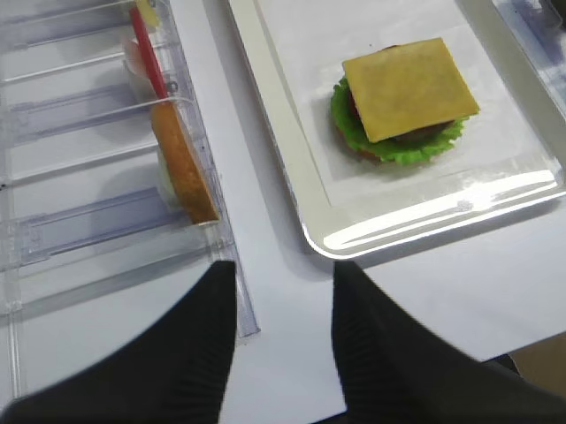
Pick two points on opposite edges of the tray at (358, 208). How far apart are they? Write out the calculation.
Physical span ≈ 25.2 cm
Edges: (273, 136), (526, 57)
Span in the image = √((526 − 273)² + (136 − 57)²) = 265 px
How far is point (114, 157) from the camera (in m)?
0.387
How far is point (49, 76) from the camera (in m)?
0.419
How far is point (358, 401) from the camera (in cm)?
9.1
